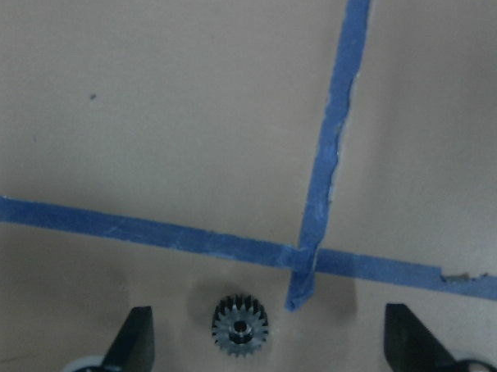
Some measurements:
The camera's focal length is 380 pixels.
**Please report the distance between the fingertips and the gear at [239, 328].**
1.6 centimeters.

